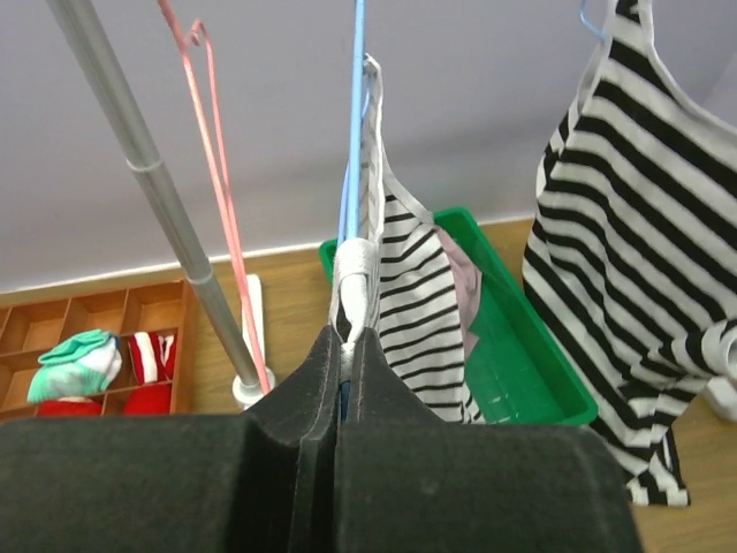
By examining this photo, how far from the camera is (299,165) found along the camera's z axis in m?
0.653

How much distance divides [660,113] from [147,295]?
696mm

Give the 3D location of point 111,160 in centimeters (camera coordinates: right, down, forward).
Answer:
(-34.7, -16.2, 59.6)

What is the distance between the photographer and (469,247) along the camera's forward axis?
2.354 ft

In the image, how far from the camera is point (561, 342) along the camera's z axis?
2.020 ft

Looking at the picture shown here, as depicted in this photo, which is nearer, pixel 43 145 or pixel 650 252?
pixel 650 252

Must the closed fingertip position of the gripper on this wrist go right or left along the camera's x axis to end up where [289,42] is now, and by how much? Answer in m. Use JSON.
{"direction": "left", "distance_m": 0.088}

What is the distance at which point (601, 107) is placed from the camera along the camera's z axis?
48.1cm

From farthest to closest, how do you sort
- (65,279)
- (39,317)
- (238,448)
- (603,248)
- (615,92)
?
1. (65,279)
2. (39,317)
3. (603,248)
4. (615,92)
5. (238,448)

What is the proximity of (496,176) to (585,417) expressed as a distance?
0.389 metres

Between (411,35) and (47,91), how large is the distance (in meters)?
0.429

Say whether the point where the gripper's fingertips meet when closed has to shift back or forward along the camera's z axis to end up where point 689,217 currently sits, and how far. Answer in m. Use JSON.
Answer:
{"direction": "forward", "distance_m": 0.268}

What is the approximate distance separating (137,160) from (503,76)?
0.480 metres

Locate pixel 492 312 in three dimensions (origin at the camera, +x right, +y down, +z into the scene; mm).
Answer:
(180, 46, 671)

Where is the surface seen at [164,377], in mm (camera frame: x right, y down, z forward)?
(-274, 126, 592)

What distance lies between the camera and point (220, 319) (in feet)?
1.496

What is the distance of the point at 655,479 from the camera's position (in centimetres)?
50.9

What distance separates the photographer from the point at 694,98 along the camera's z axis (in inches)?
26.91

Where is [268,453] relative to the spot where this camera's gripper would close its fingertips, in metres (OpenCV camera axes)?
(-0.003, -0.002, -0.106)

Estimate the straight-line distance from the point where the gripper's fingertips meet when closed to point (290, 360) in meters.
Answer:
0.511

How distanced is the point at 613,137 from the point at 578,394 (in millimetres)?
295

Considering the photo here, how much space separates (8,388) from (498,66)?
0.779m

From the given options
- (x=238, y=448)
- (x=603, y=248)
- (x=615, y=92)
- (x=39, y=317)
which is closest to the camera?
(x=238, y=448)

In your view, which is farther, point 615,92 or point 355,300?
point 615,92

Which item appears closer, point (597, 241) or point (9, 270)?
point (597, 241)

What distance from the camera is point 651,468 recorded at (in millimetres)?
517

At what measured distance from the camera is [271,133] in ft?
1.983
